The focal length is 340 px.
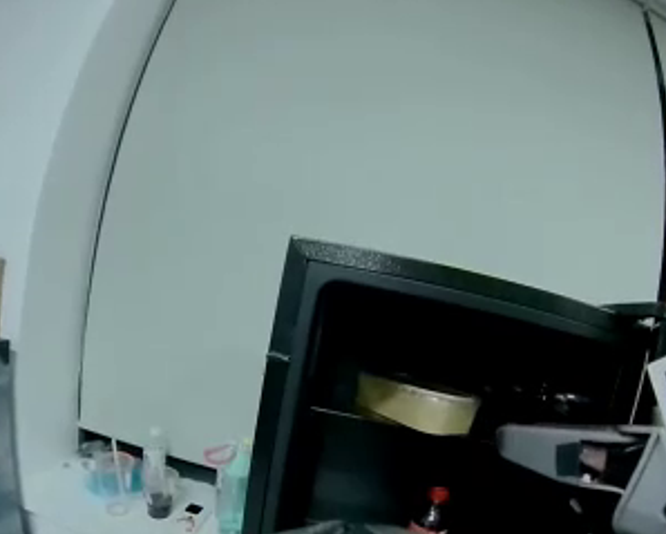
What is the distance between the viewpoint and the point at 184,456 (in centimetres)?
78.5

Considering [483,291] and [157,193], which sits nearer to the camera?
[483,291]

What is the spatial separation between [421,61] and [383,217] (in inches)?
19.14

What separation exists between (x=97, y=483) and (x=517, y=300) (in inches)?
41.37

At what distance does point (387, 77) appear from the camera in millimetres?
920

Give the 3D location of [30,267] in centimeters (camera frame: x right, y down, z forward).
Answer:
(-74.5, -4.4, 68.8)

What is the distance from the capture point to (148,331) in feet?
2.76

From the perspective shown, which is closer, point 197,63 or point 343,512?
point 343,512

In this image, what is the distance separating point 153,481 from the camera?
692 millimetres

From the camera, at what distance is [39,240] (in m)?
0.71

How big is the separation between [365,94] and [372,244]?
41.7 centimetres

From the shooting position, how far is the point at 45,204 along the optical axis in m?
0.72

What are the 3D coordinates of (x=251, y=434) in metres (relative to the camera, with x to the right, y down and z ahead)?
(-0.216, 0.428, 0.786)

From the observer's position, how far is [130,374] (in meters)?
0.83

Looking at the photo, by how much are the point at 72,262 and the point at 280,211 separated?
1.958 ft

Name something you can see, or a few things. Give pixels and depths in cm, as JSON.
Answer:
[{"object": "container", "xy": [414, 403], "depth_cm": 34.8}]

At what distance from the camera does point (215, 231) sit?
871 millimetres

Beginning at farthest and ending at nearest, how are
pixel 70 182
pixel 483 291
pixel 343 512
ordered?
pixel 70 182
pixel 343 512
pixel 483 291
